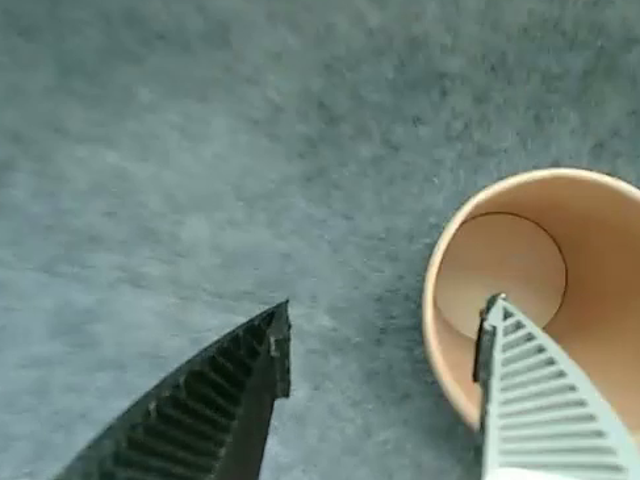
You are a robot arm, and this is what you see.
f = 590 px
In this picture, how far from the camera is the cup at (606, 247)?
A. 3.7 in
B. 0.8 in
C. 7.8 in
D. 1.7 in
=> C. 7.8 in
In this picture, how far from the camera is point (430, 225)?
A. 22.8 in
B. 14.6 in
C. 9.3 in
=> C. 9.3 in
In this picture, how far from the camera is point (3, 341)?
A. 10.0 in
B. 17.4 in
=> A. 10.0 in
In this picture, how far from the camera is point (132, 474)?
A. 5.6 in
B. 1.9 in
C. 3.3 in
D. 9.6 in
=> C. 3.3 in
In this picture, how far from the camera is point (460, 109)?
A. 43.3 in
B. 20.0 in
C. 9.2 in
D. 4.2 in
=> C. 9.2 in
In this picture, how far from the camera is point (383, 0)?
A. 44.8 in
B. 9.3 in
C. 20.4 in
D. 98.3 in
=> B. 9.3 in
